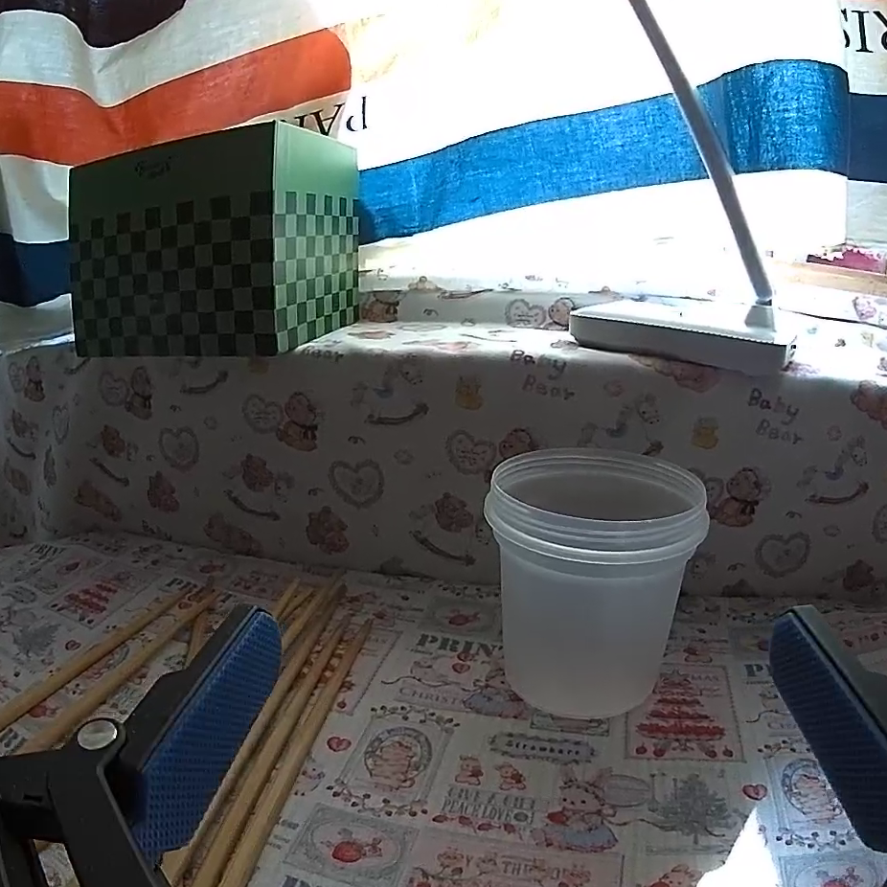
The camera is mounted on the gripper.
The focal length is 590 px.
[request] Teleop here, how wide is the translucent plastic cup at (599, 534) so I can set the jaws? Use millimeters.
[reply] 76
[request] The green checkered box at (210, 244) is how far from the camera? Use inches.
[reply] 11
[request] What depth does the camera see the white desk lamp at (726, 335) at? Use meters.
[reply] 0.30
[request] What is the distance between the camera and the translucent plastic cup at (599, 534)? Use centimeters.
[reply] 21
